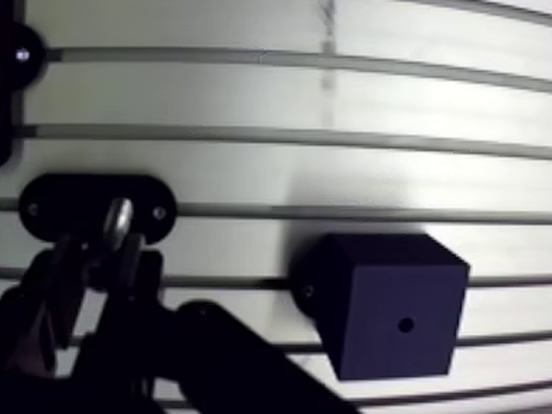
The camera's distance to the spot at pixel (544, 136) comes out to 37.2 cm.
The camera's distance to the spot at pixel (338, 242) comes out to 34.2 cm.
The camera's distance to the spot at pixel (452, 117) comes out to 35.9 cm.
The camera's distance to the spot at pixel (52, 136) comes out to 33.3 cm.
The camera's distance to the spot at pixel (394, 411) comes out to 40.9 cm.
